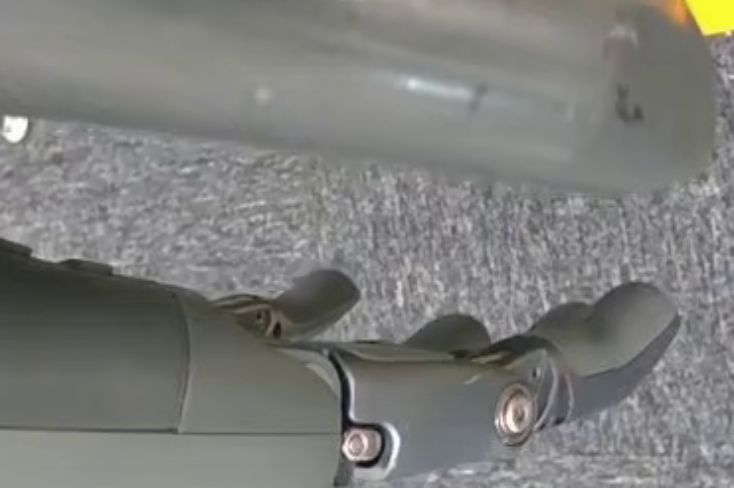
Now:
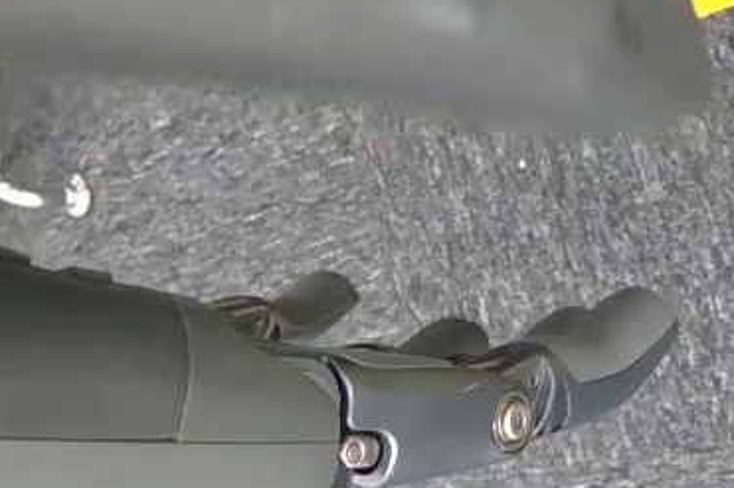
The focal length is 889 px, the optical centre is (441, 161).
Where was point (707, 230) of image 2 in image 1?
[619, 249]
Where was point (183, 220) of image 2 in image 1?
[118, 163]
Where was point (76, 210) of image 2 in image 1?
[12, 136]
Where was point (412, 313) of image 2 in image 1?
hidden
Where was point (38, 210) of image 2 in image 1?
out of view
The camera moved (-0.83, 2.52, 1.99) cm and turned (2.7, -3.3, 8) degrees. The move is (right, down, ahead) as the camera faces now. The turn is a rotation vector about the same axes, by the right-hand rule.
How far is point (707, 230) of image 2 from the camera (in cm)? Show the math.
In image 1: (619, 249)
Lens distortion: small
With the camera's turn undone = (619, 249) rotated by (-2.7, 3.3, -8) degrees = (688, 263)
Shift in y = 263 − 230 = 33 px
Pixels from centre = 263 − 161 = 102 px
Depth = (focal length × move down − pixels from centre × move ahead) / shift = (889 × 2.52 − 102 × 1.99) / 33 = (2240.28 − 202.98) / 33 = 2037.3 / 33 = 61.7 cm
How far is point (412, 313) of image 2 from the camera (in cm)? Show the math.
In image 1: hidden, so can't triangulate
Estimated depth ≈ 74.6 cm
